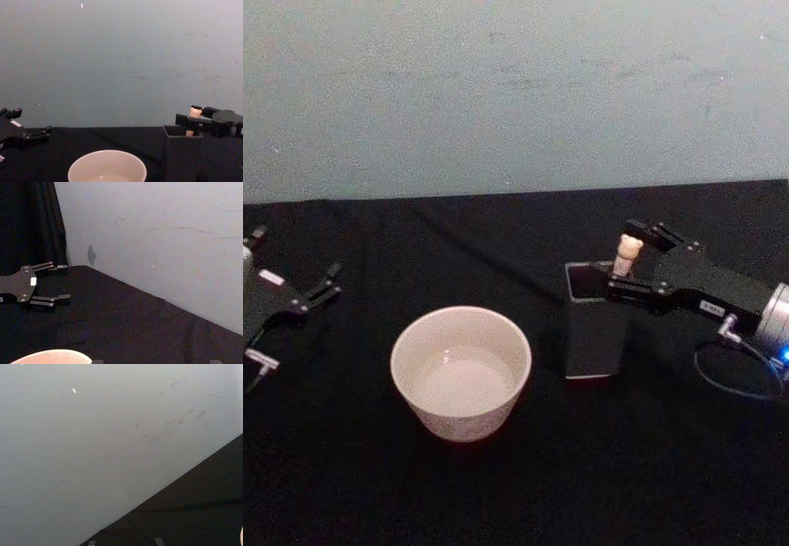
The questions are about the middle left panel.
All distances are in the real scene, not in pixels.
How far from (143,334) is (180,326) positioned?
7.3cm

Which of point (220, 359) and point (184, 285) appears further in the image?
point (184, 285)

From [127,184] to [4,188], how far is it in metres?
0.56

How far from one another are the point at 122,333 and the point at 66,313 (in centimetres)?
17.3

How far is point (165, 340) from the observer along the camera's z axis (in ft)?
1.49

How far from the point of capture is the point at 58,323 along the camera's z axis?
1.861 ft

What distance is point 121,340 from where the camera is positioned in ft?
1.57

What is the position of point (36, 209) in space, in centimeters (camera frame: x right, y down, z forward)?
(-31.9, -24.1, 102.2)

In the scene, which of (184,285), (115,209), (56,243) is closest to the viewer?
(184,285)

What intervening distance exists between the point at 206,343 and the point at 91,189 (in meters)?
0.56

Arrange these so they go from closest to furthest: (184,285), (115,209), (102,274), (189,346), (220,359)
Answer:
(220,359) → (189,346) → (184,285) → (115,209) → (102,274)

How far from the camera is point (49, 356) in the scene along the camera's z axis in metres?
0.34

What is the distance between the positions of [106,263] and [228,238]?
0.47m

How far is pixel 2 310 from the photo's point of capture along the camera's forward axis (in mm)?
670

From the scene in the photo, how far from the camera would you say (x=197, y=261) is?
1.638ft

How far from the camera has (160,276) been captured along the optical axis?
61.5 cm

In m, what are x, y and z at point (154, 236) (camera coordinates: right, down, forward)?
(0.075, -0.083, 0.595)

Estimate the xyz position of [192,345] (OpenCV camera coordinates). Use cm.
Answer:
(12.2, 12.5, 43.1)

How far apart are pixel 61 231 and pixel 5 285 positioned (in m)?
0.66

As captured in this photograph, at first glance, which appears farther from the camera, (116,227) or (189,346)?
(116,227)

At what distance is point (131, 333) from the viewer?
1.616 feet

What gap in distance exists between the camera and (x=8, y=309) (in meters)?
0.67

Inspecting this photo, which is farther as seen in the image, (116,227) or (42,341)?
(116,227)
